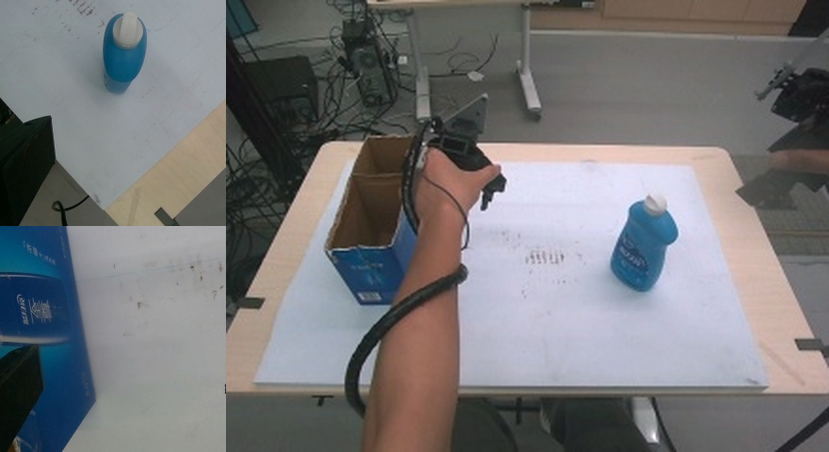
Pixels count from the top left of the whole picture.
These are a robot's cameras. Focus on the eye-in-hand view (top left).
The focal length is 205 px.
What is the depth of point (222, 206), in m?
1.147
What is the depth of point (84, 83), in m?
0.403
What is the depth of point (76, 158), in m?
0.399
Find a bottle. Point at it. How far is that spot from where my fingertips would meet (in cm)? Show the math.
Where the fingertips would meet: pixel (141, 124), depth: about 11.2 cm
Bottle: pixel (123, 53), depth: about 23.3 cm
Forward = object depth - fingertip depth = 23.3 - 11.2 = 12.1 cm
Right of the fingertips: about -1.0 cm
Down from the fingertips: about -7.4 cm
Total distance = sqrt(forward^2 + right^2 + down^2) = sqrt(12.1^2 + (-1.0)^2 + (-7.4)^2) = 14.2 cm
